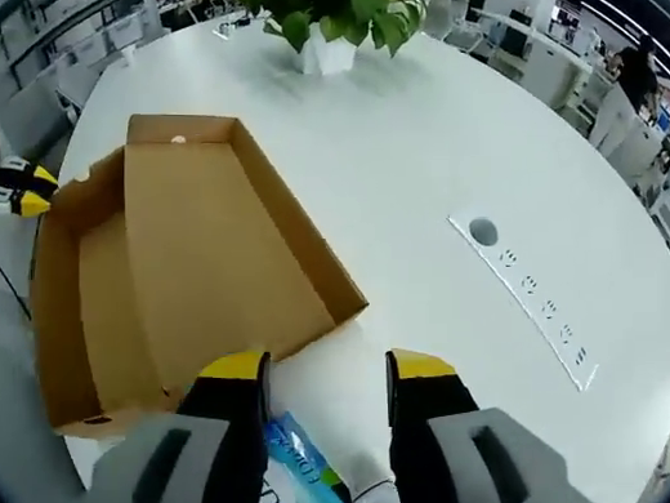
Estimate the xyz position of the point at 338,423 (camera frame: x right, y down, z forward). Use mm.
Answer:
(4, 147, 198)

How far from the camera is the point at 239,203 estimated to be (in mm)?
274

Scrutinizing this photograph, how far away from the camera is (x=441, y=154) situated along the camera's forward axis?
35.7 cm

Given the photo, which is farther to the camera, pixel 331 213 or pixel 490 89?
pixel 490 89

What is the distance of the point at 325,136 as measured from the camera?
37.1cm

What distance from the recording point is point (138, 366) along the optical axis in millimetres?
205

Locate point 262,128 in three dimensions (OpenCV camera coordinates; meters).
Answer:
(-0.113, -0.191, 0.382)

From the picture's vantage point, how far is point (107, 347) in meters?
0.210

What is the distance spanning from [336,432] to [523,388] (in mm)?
191

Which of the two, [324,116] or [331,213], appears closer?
[331,213]

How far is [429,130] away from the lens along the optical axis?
0.385 meters

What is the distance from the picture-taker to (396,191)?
319 mm

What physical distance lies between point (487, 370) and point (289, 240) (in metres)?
0.237

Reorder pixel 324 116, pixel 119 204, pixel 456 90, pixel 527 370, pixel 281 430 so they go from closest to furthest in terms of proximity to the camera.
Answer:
pixel 281 430 → pixel 527 370 → pixel 119 204 → pixel 324 116 → pixel 456 90

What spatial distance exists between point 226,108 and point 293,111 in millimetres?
132

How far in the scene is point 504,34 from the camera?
8.119 feet

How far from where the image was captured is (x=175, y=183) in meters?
0.245

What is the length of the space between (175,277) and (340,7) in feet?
1.511

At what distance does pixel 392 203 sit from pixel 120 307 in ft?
1.127

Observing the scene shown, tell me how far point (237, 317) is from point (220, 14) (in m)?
5.706

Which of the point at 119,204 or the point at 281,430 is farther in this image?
the point at 119,204

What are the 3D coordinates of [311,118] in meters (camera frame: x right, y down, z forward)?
(-0.037, -0.212, 0.395)

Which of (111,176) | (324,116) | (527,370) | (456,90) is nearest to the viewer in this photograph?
(527,370)
